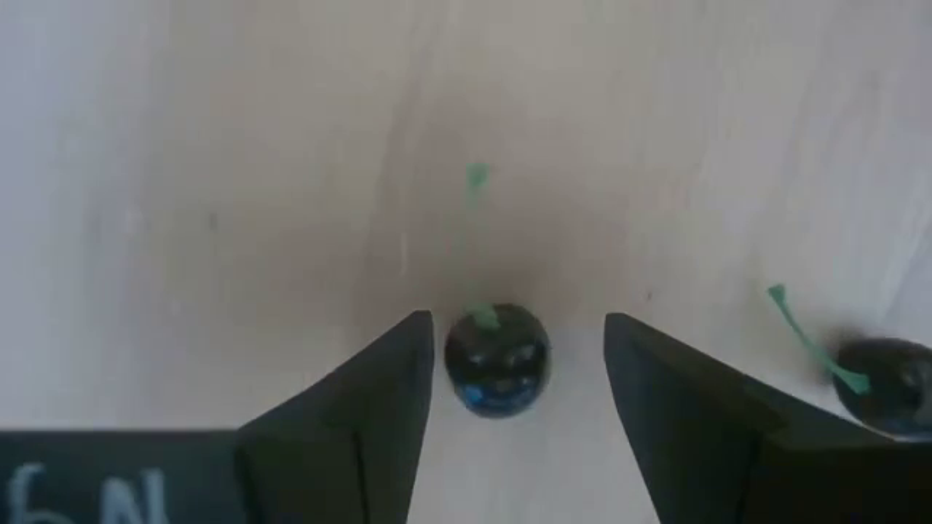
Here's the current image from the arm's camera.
The small dark round toy berry near (497, 358) lies roughly 0.9 cm from the fingertips.
